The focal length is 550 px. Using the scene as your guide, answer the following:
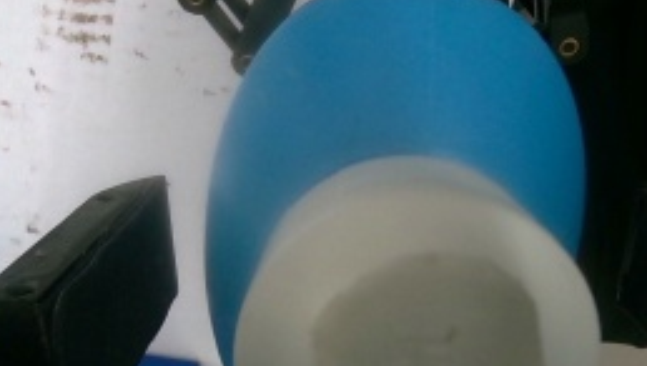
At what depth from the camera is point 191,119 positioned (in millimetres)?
331

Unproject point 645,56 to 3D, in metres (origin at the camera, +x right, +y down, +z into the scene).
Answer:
(0.211, -0.083, 0.346)

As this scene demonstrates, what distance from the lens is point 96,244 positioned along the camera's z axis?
86 millimetres

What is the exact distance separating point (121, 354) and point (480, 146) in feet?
0.223

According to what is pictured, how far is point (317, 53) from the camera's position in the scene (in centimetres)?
9.6

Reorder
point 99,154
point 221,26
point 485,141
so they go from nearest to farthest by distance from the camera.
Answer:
1. point 485,141
2. point 221,26
3. point 99,154

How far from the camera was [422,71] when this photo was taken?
0.078m

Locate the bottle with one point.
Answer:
[399,116]

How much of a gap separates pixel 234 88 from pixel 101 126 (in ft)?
0.276

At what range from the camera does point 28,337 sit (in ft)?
0.239

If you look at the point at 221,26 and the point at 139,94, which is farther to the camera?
the point at 139,94

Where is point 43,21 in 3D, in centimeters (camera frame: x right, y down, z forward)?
(-16.1, -9.3, 31.5)

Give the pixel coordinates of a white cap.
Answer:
(417, 332)

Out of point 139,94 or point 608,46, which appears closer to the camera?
point 139,94

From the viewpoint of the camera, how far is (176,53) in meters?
0.320

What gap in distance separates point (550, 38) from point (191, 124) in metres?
0.245

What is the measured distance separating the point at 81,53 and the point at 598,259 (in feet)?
1.291

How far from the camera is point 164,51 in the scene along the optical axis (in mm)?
319

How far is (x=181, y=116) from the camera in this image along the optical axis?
0.330 m
